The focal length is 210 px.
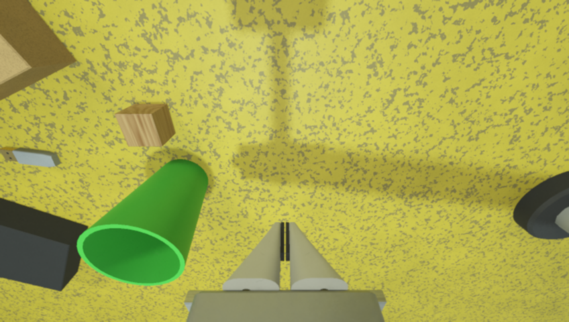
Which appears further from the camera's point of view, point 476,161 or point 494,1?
point 476,161

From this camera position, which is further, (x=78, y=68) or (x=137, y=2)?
(x=78, y=68)

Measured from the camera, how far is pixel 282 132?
190mm

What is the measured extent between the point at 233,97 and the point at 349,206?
168mm

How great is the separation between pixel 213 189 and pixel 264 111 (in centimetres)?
10.3

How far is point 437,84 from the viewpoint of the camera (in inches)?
6.69

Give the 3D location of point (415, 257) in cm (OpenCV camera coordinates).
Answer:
(18.1, 13.4, 29.2)

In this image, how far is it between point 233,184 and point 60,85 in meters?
0.159

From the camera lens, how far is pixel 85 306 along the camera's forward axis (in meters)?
0.345

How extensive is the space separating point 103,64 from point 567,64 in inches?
14.03

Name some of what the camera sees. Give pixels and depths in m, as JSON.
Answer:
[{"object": "plug", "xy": [31, 156], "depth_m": 0.190}, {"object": "block", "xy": [145, 125], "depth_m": 0.156}, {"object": "box", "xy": [37, 246], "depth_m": 0.224}, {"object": "cup", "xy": [152, 215], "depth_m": 0.134}]

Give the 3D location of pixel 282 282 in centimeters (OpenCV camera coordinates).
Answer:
(-0.4, 18.4, 31.9)

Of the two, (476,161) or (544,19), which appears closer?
(544,19)

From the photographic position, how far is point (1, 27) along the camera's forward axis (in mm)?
120

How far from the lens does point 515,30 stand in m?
0.151

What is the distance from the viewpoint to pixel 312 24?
0.147 meters

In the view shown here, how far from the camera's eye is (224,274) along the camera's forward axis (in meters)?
0.305

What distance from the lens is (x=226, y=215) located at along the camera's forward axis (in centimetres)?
24.2
